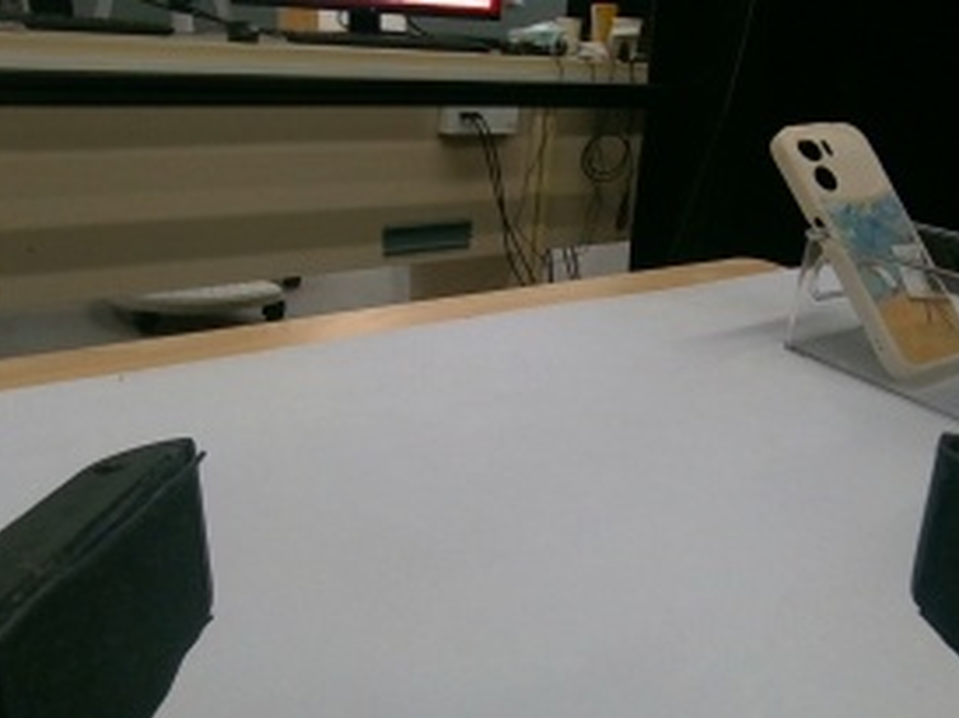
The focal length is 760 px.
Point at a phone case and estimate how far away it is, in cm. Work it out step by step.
Location: (827, 162)
Edge pixels: (809, 127), (936, 369)
Size in pixels = √((936 − 809)² + (369 − 127)²) = 273 px
Physical size ≈ 16.5 cm
Depth = focal length × physical size / size in pixels = 760 × 16.5 / 273 = 45.9 cm
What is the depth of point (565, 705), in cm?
21.2
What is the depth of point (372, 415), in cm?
36.4
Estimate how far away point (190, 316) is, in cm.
199.8
